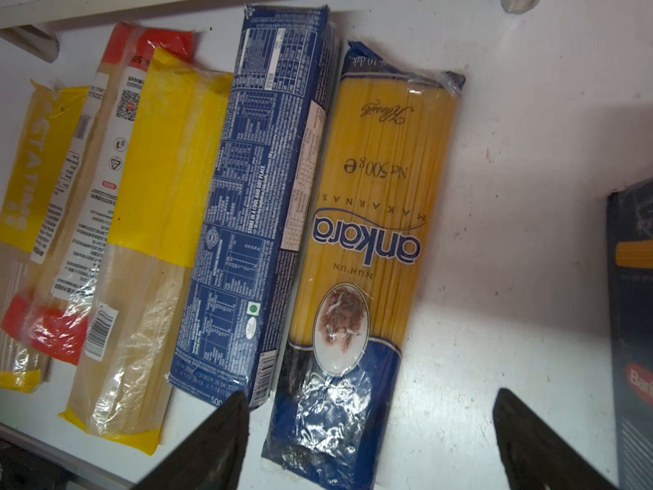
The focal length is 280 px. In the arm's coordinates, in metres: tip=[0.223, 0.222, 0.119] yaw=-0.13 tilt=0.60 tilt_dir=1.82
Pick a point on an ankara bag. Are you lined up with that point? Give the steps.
Ankara bag: at (372, 240)
Where the gripper would land, going straight down: (397, 342)
Offset right in the picture ≈ -0.014 m
Offset up in the picture ≈ 0.062 m
Picture right, in the arm's axes = (cos(yaw), sin(yaw)) = (cos(-0.13), sin(-0.13)) = (0.992, -0.130)
Picture up, in the arm's axes = (-sin(yaw), cos(yaw)) = (0.130, 0.992)
Move = offset right * picture right + offset up * picture up = -0.014 * (0.992, -0.130) + 0.062 * (0.130, 0.992) = (-0.006, 0.063) m
Target = tip + move = (0.223, 0.222) + (-0.006, 0.063) = (0.217, 0.285) m
Distance to move = sqrt((-0.006)^2 + 0.063^2) = 0.063 m
Lined up (within 0.02 m)? 0.063 >= 0.02, so no
